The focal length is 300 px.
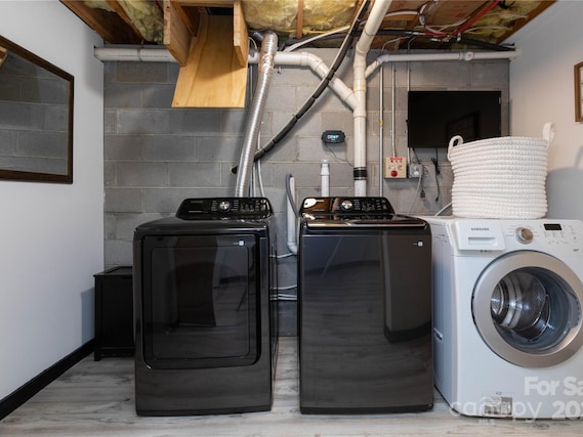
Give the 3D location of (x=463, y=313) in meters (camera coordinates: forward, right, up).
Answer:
(1.36, 0.79, -0.44)

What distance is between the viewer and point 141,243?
54.1 inches

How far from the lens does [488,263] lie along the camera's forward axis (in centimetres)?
137

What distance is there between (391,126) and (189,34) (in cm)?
155

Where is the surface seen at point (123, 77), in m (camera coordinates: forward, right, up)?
(2.29, -1.24, 1.05)

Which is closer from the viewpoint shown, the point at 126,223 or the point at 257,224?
the point at 257,224

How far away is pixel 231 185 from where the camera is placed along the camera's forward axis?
2.30 metres

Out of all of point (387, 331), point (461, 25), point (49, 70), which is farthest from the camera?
point (461, 25)

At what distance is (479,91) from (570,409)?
205 cm

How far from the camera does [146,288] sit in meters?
1.38

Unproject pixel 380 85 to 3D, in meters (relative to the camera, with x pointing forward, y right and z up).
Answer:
(2.30, 0.69, 1.02)

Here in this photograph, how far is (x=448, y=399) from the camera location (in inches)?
57.7

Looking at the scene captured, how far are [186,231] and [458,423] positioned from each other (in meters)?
1.52

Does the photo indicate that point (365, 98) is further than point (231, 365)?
Yes

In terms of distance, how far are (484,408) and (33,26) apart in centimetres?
300

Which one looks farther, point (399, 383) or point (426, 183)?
point (426, 183)

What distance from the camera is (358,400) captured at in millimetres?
1392

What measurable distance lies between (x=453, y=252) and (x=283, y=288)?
1288 mm

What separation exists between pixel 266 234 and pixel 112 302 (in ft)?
4.20

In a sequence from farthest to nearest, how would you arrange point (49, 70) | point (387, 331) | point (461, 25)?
1. point (461, 25)
2. point (49, 70)
3. point (387, 331)

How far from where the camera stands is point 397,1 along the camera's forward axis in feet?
6.20

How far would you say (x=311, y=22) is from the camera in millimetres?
2035

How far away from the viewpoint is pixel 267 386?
56.4 inches
